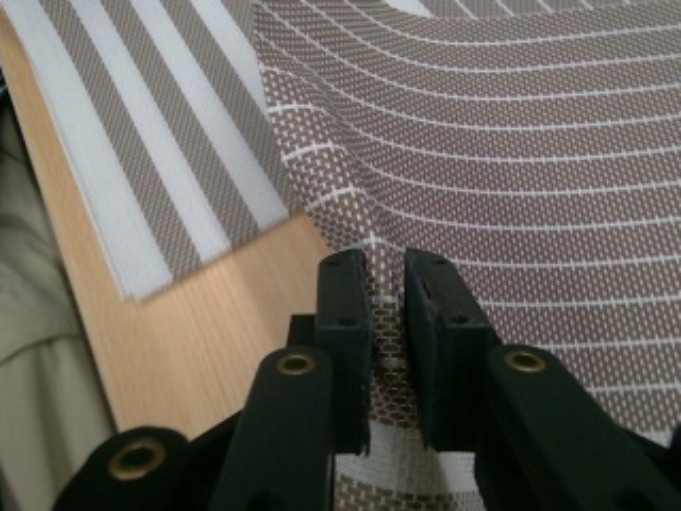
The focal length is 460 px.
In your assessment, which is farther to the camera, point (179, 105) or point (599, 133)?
point (179, 105)

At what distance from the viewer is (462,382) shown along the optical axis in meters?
0.073

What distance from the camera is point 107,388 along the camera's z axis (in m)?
0.152

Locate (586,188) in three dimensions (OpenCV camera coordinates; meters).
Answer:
(0.079, -0.022, 0.148)

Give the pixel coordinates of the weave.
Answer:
[386, 320]

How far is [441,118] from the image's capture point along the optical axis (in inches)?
6.50

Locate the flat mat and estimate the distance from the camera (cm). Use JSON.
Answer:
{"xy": [156, 137], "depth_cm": 18.0}

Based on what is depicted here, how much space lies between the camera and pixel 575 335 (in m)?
0.120

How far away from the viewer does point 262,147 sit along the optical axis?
17.5 centimetres

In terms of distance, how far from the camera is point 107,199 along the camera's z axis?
172mm

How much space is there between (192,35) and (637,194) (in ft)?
0.593

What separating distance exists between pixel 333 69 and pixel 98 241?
105 millimetres

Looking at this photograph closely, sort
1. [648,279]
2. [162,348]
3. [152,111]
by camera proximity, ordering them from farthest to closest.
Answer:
[152,111] > [162,348] > [648,279]

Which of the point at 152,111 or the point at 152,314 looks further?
the point at 152,111

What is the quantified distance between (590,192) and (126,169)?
16.4 cm

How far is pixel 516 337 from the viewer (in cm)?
12.2

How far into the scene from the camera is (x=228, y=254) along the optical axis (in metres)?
0.163

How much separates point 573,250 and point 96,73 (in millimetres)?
194

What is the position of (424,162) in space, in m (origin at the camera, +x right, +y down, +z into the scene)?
(0.029, -0.032, 0.158)
